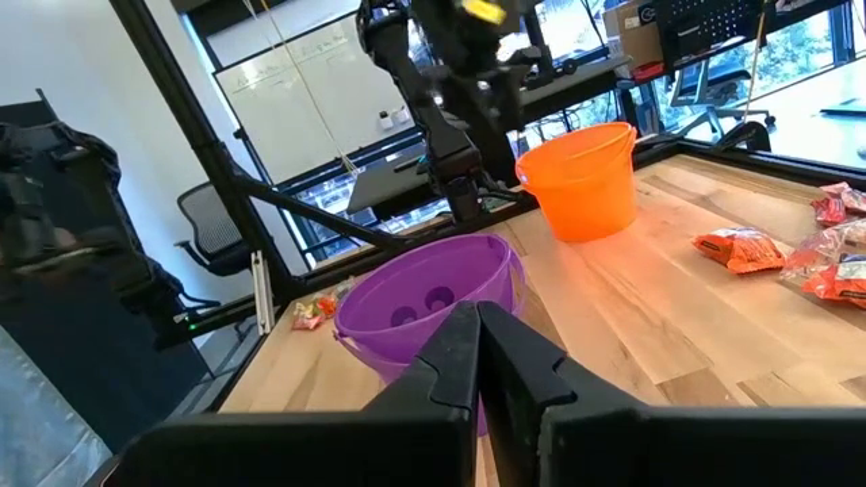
State whether the purple bucket located at x=395, y=309 appears left or right of the gripper.
a. left
b. right

a

Estimate the straight-line distance from the gripper tips to the orange-wrapped candy located at x=738, y=248.
a. 37 cm
b. 74 cm

a

how far is the orange bucket located at x=575, y=171 off the gripper centerline, left or right?
a. 14 cm to the left
b. 14 cm to the right

b

Approach-axis distance from fingertips to the orange bucket located at x=575, y=171, please.
a. 20 cm
b. 60 cm
c. 42 cm
d. 29 cm

c

How far ahead of the fingertips, in the direction they point, is the purple bucket located at x=395, y=309?
a. 13 cm
b. 26 cm
c. 6 cm
d. 53 cm

b

